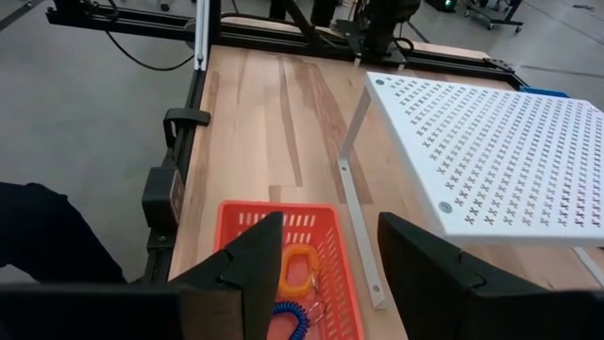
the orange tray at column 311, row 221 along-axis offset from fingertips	17.2 cm
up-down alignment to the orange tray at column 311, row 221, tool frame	down: 9.8 cm
